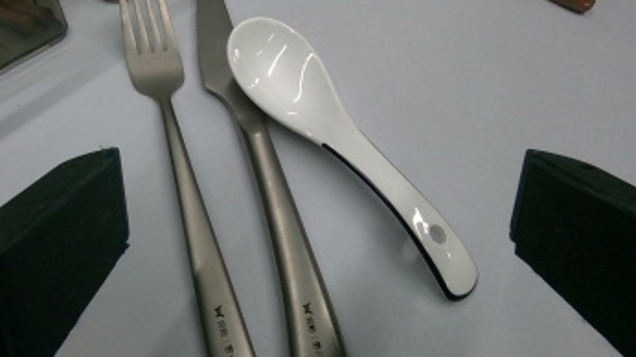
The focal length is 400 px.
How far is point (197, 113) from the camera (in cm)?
17.1
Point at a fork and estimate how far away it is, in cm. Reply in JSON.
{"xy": [155, 61], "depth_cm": 18.3}
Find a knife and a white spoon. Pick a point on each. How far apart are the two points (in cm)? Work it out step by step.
Knife: at (311, 319), depth ~ 11.8 cm
White spoon: at (276, 65), depth ~ 17.1 cm
Difference in the image plane ~ 8.5 cm
Depth difference = 17.1 - 11.8 = 5.3 cm
Total distance = sqrt(difference in the image plane**2 + depth difference**2) = sqrt(8.5**2 + 5.3**2) = 10.0 cm
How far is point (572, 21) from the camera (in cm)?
25.4
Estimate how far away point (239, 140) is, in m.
0.164
